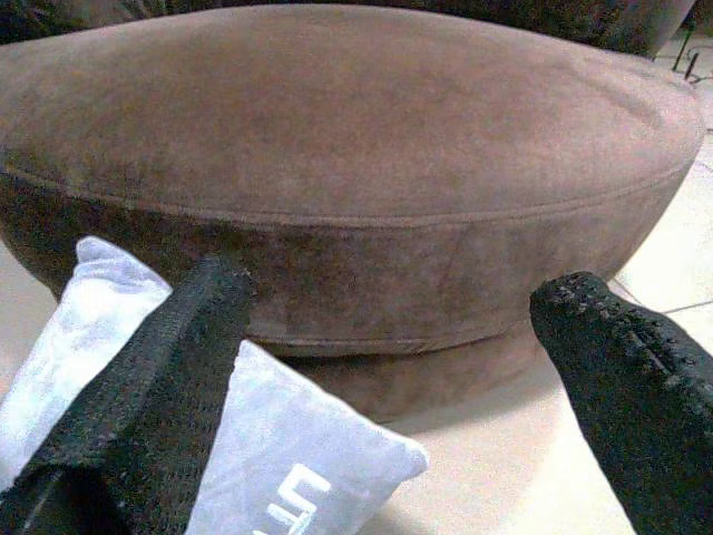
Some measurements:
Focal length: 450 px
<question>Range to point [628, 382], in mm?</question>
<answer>72 millimeters.</answer>
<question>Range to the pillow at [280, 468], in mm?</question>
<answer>246 millimeters.</answer>
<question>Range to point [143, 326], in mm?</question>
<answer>72 millimeters.</answer>
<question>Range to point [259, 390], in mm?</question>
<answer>274 millimeters.</answer>
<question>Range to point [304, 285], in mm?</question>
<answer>338 millimeters.</answer>
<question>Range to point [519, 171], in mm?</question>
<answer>325 millimeters.</answer>
